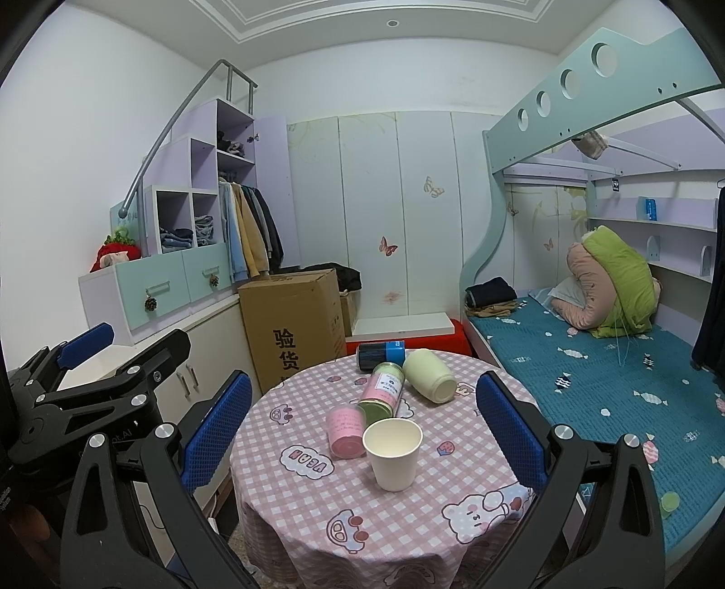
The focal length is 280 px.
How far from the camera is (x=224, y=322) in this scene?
117.7 centimetres

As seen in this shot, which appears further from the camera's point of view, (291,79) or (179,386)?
(291,79)

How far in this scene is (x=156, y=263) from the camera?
2.816 feet

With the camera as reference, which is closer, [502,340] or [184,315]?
[184,315]

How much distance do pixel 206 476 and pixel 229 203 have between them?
153.7 cm

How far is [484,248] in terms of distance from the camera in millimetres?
1753

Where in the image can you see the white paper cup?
(393, 454)

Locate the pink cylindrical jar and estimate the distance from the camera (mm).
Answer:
[346, 430], 369 mm

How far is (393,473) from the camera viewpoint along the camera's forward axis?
28.5 cm

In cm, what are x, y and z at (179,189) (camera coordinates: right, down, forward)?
(-81.8, -47.5, 99.4)

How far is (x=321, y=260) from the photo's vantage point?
1912 millimetres

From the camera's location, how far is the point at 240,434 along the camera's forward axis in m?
0.43

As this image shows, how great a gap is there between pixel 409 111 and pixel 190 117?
1431 millimetres

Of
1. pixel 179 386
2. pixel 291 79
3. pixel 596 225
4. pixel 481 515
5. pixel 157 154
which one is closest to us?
pixel 481 515

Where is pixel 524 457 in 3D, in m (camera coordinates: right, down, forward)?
(0.053, 0.053, 0.069)

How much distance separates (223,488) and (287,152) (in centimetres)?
199.9

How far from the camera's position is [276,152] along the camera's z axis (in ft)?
5.52

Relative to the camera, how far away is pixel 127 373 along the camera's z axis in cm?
8.5

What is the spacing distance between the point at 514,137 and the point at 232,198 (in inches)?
61.00
